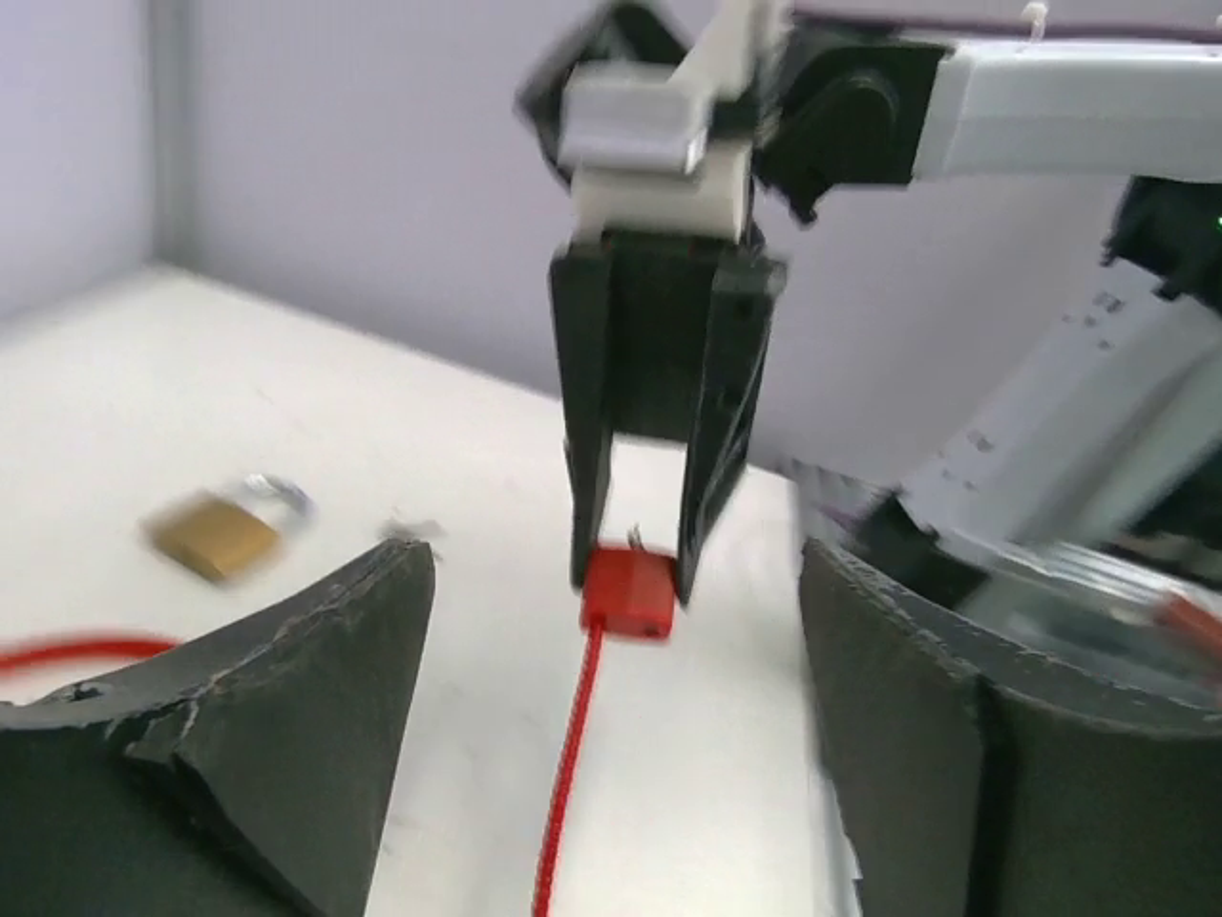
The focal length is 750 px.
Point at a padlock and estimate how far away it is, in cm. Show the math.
Pixel: (218, 533)
Opposite edges: (171, 558), (303, 492)
Span in pixels = √((303 − 171)² + (558 − 492)²) = 148 px
Real span ≈ 10.2 cm
Distance = focal length × real span / span in pixels = 750 × 10.2 / 148 = 51.7 cm
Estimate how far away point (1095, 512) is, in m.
0.459
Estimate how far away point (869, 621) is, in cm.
10.5
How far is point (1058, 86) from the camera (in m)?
0.316
